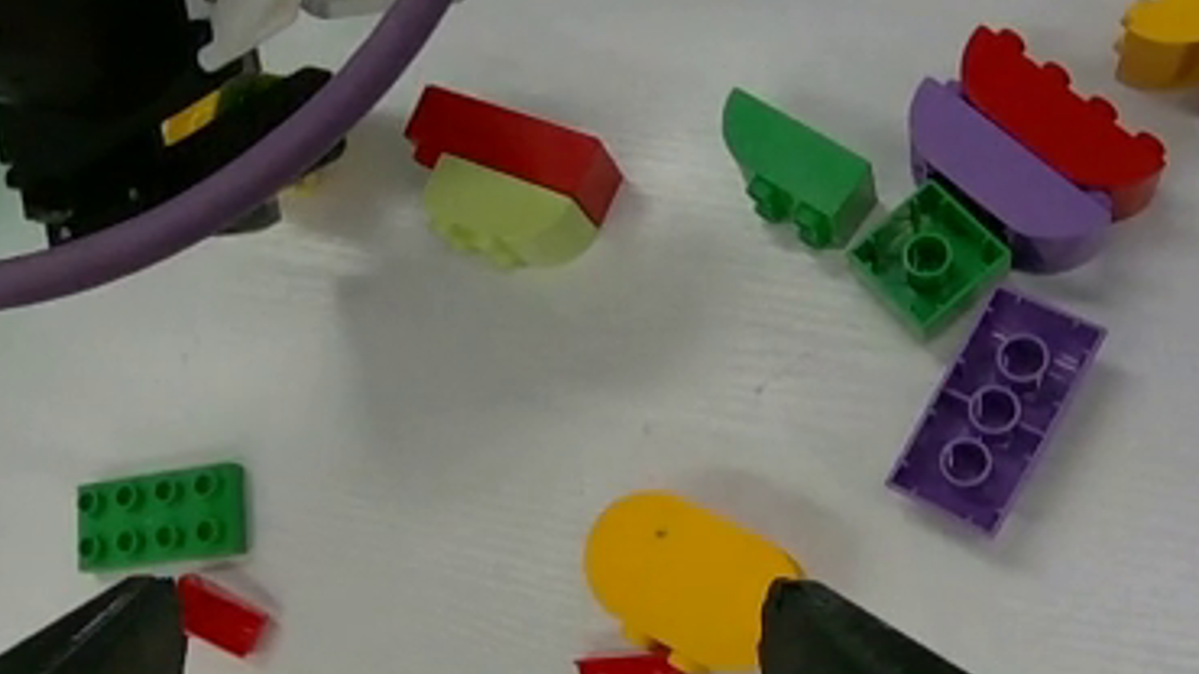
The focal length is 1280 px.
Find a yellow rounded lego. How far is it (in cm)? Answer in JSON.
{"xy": [675, 568], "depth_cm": 35.4}
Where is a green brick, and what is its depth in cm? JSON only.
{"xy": [186, 513], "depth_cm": 44.0}
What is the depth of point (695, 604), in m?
0.350
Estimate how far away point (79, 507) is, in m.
0.455
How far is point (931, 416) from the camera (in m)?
0.345
